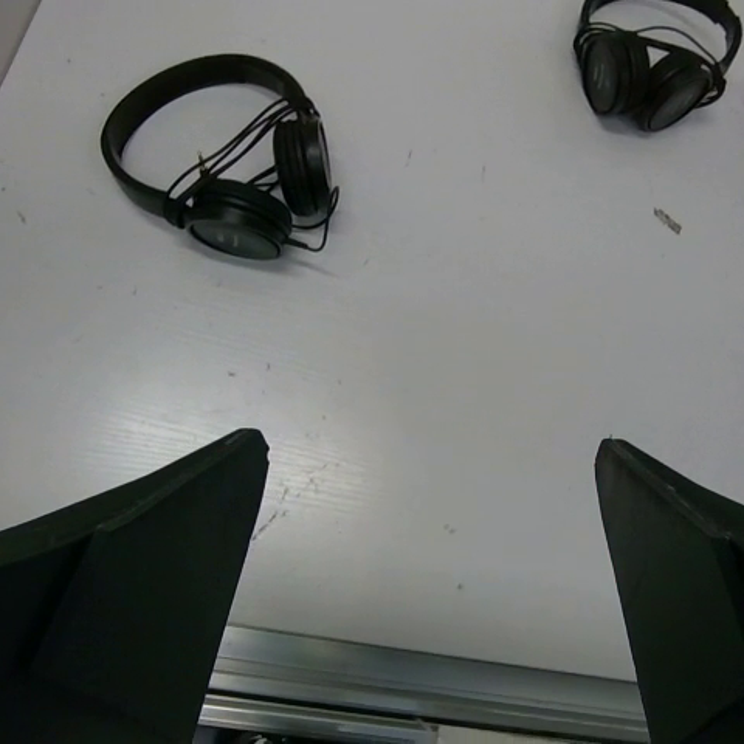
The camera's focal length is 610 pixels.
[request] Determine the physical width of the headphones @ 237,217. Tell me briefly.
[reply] Close to 14.3 cm.
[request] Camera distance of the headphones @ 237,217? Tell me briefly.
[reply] The depth is 39.8 cm.
